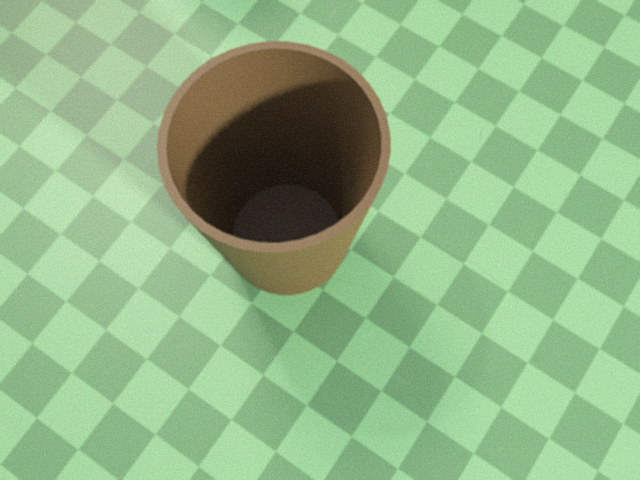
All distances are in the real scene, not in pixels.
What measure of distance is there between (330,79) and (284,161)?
0.064 metres

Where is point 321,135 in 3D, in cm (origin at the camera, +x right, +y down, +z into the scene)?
(0.1, -4.0, 28.9)

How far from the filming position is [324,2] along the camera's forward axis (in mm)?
366

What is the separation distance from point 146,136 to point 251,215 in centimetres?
6.4

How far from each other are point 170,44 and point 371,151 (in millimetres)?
151

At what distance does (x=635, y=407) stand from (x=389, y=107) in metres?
0.166

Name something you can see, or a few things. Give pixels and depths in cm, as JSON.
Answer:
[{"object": "cup", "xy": [275, 160], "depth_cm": 31.2}]

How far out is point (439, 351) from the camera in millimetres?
310

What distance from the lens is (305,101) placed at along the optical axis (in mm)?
274

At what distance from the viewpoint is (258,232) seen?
32.3cm

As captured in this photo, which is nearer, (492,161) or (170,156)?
(170,156)

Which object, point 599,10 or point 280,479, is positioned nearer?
point 280,479

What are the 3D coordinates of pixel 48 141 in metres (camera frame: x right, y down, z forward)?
(-0.124, -0.045, 0.343)

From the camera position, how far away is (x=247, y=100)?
272mm

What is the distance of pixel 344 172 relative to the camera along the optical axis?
0.966 feet

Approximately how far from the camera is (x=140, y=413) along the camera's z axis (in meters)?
0.303

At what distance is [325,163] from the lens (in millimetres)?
304

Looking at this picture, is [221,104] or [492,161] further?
[492,161]
